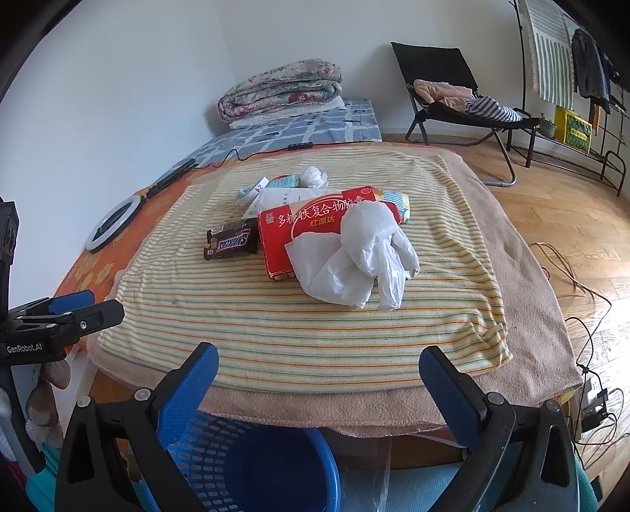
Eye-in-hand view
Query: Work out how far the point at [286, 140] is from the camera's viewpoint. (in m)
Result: Around 0.764 meters
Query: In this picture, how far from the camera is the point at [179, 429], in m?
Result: Around 0.063 meters
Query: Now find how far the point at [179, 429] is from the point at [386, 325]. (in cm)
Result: Around 18.4 centimeters
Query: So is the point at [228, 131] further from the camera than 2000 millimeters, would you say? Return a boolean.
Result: False
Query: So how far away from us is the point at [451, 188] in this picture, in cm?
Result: Around 34.3 centimeters
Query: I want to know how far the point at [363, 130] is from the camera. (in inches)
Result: Around 28.3 inches
